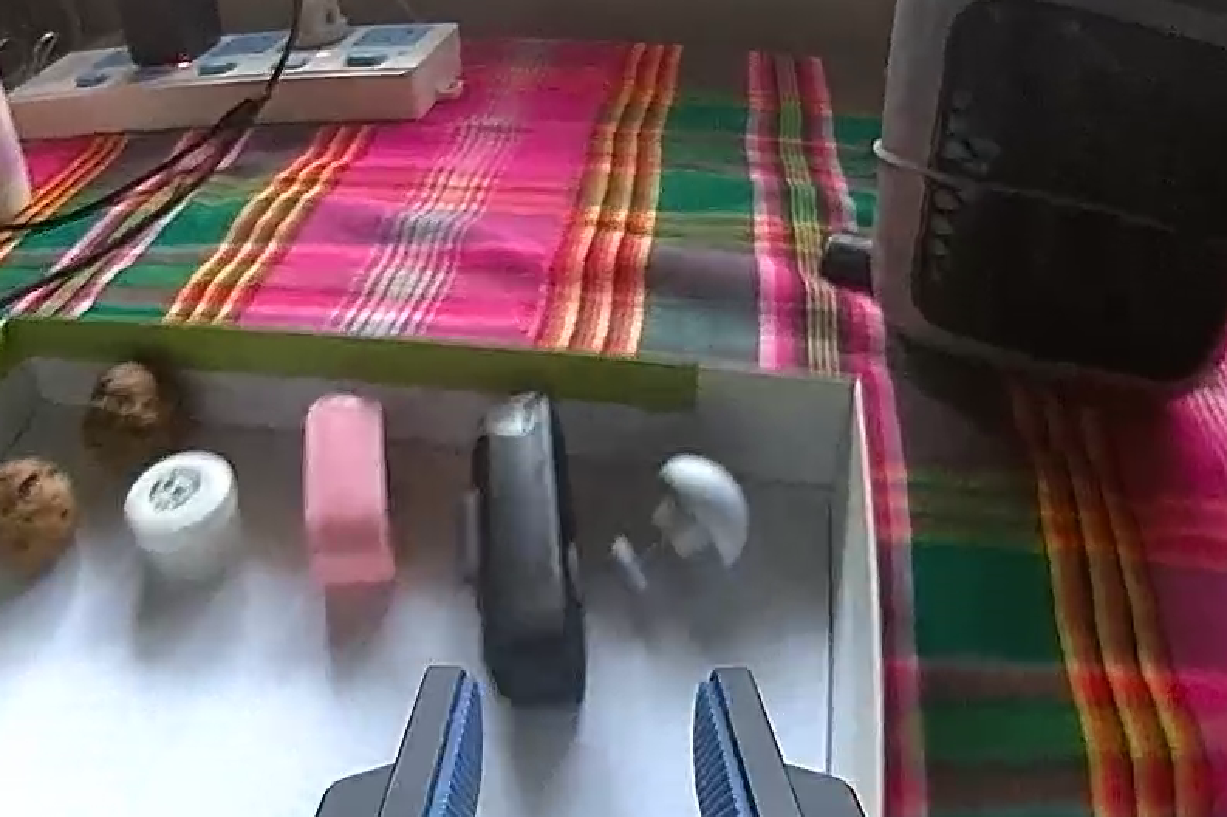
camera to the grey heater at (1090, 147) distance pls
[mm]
209 millimetres.

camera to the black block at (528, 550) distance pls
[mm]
187 millimetres.

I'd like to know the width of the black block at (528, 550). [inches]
0.8 inches.

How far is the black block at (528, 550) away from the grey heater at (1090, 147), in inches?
6.8 inches.

